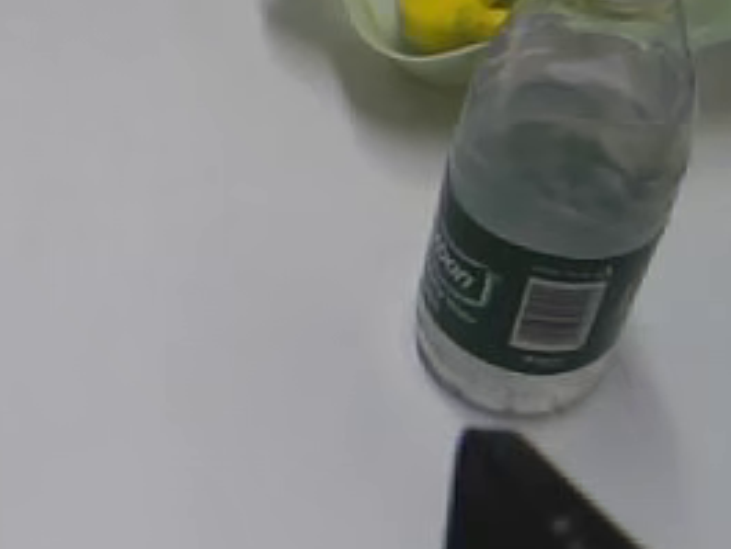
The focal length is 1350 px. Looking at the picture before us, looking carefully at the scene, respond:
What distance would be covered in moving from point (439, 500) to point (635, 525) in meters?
0.054

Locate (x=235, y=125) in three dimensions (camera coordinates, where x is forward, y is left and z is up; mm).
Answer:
(481, 46, 53)

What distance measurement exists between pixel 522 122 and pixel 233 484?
0.134 m

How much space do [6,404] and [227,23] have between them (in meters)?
0.187

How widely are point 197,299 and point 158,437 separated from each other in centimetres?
5.2

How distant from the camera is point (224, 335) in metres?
0.423

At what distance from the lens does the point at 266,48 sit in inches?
20.03

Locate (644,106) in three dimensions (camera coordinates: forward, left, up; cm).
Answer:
(33.5, -6.6, 4.1)

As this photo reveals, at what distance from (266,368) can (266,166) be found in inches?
3.33

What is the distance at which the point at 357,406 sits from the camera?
1.354ft

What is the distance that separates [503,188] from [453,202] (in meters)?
0.020

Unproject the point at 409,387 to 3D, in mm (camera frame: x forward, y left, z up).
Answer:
(420, -13, -34)

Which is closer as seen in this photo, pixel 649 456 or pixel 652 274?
pixel 649 456

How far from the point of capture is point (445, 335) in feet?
1.310

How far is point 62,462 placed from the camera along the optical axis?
389mm

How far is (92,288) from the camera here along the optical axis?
1.405 ft

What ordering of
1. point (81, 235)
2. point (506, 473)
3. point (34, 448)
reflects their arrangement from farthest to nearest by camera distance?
point (81, 235)
point (34, 448)
point (506, 473)

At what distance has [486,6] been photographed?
1.647 ft

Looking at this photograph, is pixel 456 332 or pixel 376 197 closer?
pixel 456 332

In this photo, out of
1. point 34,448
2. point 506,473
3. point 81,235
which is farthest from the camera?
point 81,235

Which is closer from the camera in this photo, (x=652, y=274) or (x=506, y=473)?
(x=506, y=473)

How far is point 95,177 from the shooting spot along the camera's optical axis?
1.503 ft

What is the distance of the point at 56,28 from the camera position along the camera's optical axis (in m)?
0.504
